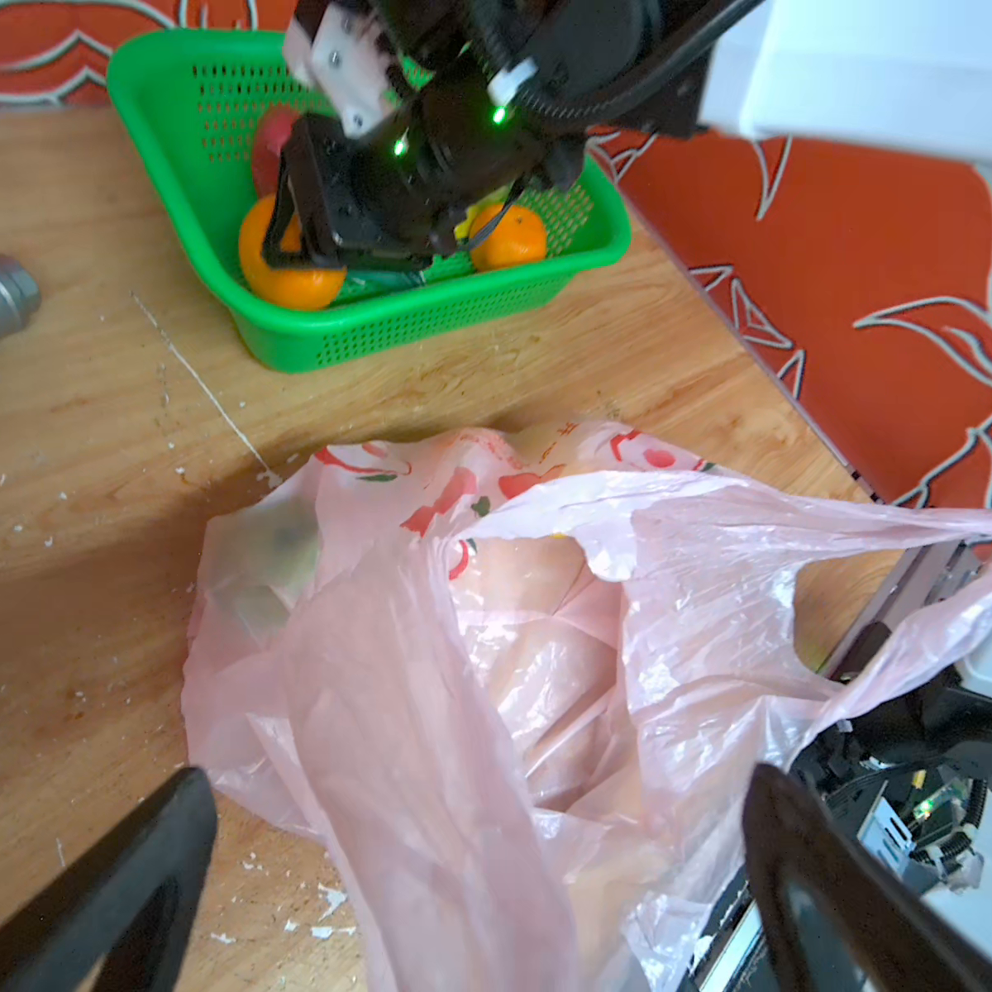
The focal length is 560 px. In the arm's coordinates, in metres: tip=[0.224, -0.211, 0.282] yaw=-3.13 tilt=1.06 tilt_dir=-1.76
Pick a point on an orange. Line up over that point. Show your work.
Orange: at (288, 287)
Going straight down, the gripper lands at: (309, 833)
Offset right in the image ~ -0.067 m
Offset up in the image ~ 0.296 m
Image right, in the arm's axes = (cos(yaw), sin(yaw)) = (cos(-3.13), sin(-3.13)) = (-1.000, -0.012)
Image up, in the arm's axes = (-sin(yaw), cos(yaw)) = (0.012, -1.000)
Move = offset right * image right + offset up * image up = -0.067 * (-1.000, -0.012) + 0.296 * (0.012, -1.000) = (0.071, -0.295) m
Goal = tip + move = (0.224, -0.211) + (0.071, -0.295) = (0.295, -0.506) m
Distance to move = sqrt(0.071**2 + (-0.295)**2) = 0.303 m
Lined up before moving (within 0.02 m)? 0.303 >= 0.02, so no
